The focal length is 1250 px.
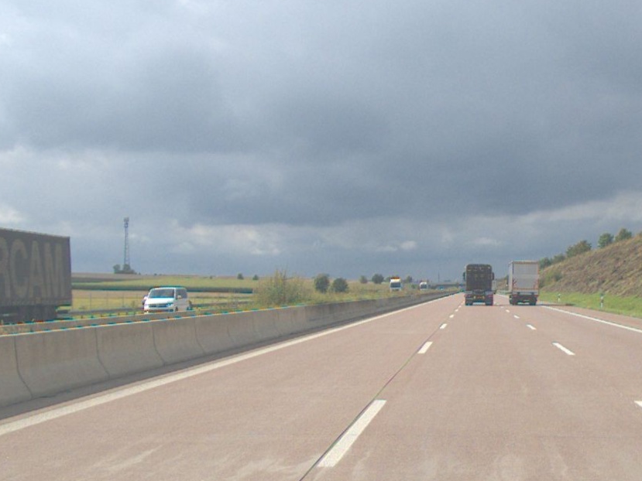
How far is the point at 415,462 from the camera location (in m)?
10.7

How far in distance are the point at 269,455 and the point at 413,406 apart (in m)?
4.70

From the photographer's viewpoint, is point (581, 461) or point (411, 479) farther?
point (581, 461)

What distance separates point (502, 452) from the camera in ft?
37.7

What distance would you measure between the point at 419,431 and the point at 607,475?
3507 mm

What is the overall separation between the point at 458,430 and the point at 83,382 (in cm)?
758

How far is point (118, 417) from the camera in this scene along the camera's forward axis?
48.6 ft

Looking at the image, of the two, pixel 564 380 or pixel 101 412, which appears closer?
pixel 101 412

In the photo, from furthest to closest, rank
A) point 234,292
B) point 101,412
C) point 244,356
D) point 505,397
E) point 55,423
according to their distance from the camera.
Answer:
1. point 234,292
2. point 244,356
3. point 505,397
4. point 101,412
5. point 55,423

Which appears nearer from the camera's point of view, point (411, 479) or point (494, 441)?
point (411, 479)

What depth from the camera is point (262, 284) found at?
48.0 meters

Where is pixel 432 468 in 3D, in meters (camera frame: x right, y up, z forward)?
(0.94, -1.84, 10.52)

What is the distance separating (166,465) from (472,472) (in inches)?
104

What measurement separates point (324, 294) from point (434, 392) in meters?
33.8

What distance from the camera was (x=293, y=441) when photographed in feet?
40.2

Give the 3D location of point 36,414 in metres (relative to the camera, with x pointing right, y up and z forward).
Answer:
(-3.30, -1.96, 15.25)

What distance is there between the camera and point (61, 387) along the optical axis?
59.4ft

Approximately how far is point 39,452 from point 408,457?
3388 mm

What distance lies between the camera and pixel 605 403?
52.9ft

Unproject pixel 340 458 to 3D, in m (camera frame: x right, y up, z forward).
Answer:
(0.17, -1.86, 11.17)

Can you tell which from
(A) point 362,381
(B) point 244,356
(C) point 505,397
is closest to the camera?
(C) point 505,397

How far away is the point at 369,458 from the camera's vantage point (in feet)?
36.8

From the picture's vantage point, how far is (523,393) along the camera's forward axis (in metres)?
17.8
